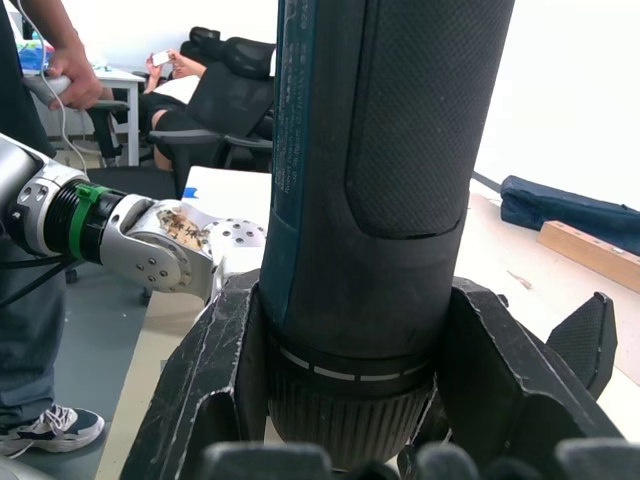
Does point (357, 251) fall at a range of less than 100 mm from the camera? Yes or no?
yes
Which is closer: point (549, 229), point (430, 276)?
point (430, 276)
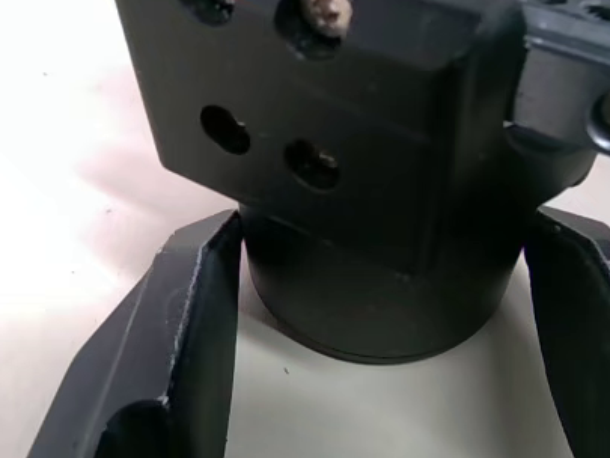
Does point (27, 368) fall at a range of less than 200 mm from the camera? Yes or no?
yes
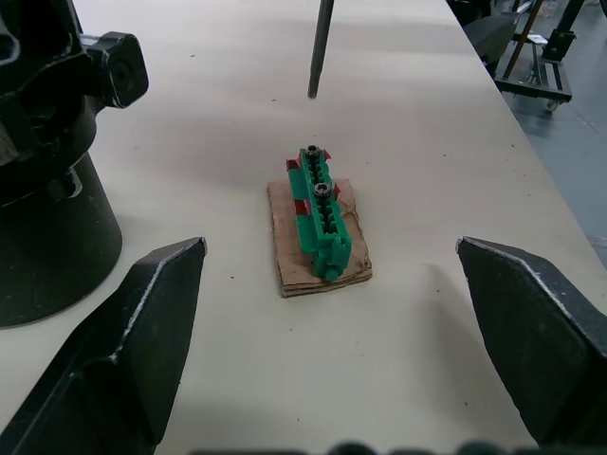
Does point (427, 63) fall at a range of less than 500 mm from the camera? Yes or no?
yes
